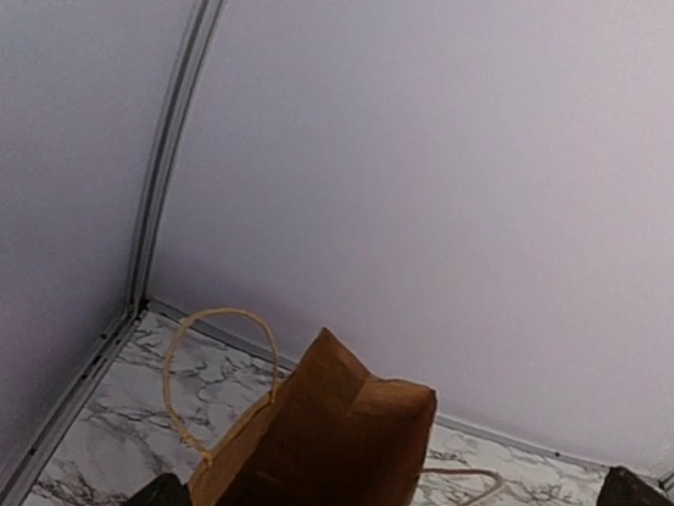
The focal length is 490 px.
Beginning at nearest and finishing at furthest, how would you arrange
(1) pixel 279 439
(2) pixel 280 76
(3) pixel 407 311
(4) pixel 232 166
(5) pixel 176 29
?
(1) pixel 279 439 → (5) pixel 176 29 → (2) pixel 280 76 → (4) pixel 232 166 → (3) pixel 407 311

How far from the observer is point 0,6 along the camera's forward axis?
0.247 meters

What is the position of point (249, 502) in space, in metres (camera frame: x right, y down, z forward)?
(-0.108, 0.289, 0.512)

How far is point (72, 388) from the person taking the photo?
609 millimetres

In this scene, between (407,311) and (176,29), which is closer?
(176,29)

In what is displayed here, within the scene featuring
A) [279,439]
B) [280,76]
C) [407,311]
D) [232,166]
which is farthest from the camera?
[407,311]

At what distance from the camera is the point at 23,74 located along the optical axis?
308mm

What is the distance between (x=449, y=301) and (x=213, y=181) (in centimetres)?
39.2

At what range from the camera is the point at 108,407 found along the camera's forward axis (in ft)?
1.925

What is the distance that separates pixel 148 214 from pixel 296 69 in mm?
314

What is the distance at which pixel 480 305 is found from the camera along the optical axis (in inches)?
28.14

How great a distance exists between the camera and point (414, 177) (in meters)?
0.636

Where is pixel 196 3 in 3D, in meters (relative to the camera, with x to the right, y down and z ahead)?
(-0.184, -0.311, 0.542)

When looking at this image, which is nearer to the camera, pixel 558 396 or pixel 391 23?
pixel 391 23

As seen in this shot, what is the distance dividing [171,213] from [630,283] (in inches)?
28.29

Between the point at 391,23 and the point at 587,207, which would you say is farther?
the point at 587,207

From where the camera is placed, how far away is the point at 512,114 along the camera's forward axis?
57.2 centimetres

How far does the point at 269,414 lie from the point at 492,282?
45.0 centimetres

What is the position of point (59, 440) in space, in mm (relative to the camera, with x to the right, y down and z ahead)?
(-356, 233, 518)

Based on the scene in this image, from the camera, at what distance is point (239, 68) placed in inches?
23.63

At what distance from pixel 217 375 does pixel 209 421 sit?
8.9 centimetres

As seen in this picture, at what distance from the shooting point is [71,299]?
56.2 cm
